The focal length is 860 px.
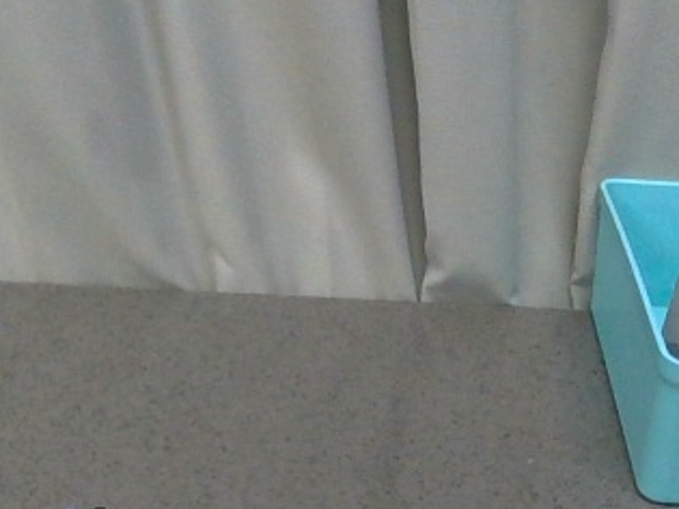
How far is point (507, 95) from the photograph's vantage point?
0.59 meters

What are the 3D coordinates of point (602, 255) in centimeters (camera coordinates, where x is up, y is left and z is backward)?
(-0.1, -18.9, -61.5)

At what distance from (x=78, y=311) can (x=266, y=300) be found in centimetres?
14.2

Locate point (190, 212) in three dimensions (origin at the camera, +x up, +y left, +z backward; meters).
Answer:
(0.030, 0.112, -0.672)

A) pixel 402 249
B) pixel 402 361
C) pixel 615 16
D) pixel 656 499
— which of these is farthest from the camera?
pixel 402 249

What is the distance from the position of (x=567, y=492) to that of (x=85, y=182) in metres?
0.41

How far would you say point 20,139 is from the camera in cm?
64.5

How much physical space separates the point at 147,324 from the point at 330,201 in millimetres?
164

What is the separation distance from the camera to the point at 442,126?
23.06 inches

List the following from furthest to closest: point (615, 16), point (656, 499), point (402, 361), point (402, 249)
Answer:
point (402, 249) > point (402, 361) > point (615, 16) > point (656, 499)

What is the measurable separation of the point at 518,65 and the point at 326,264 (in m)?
0.20

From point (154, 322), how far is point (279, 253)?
0.11m

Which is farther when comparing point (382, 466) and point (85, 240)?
point (85, 240)

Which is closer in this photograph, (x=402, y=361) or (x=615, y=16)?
(x=615, y=16)

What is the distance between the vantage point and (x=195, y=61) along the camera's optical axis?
0.61 metres

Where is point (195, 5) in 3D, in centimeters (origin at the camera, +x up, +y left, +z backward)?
(16.1, 9.3, -59.5)

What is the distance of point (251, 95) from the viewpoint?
2.053 ft

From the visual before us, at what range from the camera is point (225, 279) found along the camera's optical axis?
0.69m

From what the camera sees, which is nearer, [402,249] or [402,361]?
[402,361]

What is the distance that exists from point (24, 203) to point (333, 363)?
0.875 feet

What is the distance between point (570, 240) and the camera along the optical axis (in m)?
0.66

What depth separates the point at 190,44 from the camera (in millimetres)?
605

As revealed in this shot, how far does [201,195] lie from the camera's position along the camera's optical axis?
0.66 metres
